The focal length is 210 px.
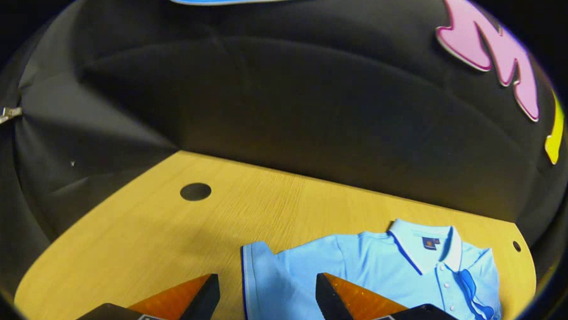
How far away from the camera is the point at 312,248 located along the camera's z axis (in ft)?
0.75

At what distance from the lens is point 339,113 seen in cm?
28.0

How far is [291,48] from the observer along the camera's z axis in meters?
0.23

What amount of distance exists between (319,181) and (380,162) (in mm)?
121

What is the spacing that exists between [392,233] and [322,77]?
0.887 ft

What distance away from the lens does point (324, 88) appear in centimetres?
25.8

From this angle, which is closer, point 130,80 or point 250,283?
point 250,283

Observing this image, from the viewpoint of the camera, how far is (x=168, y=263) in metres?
0.17

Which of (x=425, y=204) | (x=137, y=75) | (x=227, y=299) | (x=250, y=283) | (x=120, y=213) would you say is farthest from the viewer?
(x=425, y=204)

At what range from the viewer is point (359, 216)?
296 mm

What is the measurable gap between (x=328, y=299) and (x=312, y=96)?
0.26 metres

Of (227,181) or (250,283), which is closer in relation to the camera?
(250,283)

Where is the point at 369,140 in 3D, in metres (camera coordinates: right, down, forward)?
(0.133, -0.038, 0.296)

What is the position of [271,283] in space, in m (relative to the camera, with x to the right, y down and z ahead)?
(-0.011, 0.144, 0.173)

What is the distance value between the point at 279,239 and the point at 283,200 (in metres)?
0.09

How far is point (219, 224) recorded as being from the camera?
24.2cm

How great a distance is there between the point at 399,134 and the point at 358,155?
0.08 metres

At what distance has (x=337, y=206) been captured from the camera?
31.6 cm

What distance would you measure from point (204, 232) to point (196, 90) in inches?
9.43

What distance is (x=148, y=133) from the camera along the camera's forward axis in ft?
1.18

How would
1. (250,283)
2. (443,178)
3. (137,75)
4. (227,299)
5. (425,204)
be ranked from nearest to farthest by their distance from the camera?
1. (227,299)
2. (250,283)
3. (137,75)
4. (443,178)
5. (425,204)

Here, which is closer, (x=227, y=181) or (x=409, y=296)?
(x=409, y=296)

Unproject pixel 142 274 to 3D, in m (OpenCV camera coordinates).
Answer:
(-0.149, 0.132, 0.141)
